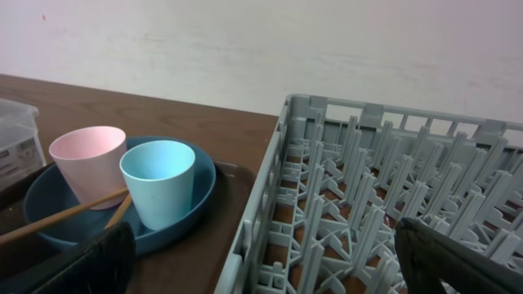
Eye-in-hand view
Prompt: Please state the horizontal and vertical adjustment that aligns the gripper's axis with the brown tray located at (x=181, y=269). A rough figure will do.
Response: left by 8 cm; down by 15 cm

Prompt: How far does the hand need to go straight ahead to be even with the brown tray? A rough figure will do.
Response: 12 cm

